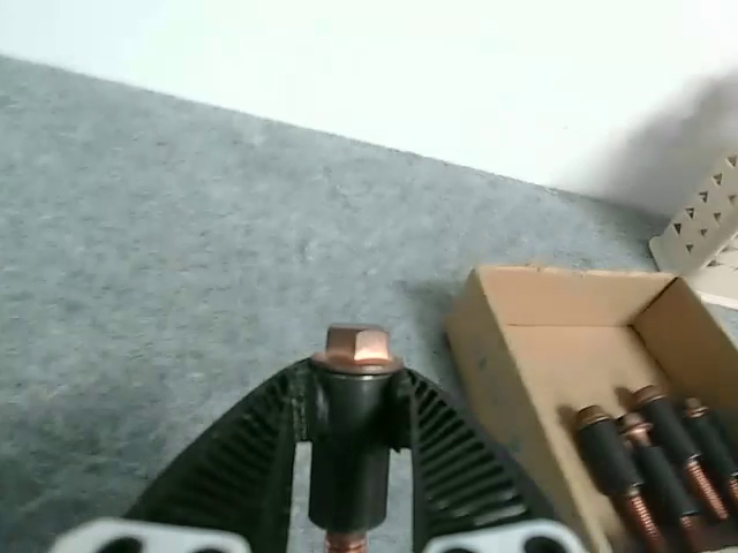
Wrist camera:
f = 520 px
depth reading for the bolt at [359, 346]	11.8 cm
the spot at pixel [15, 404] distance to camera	22.1 cm
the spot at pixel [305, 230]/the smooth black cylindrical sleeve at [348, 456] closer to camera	The smooth black cylindrical sleeve at [348, 456]
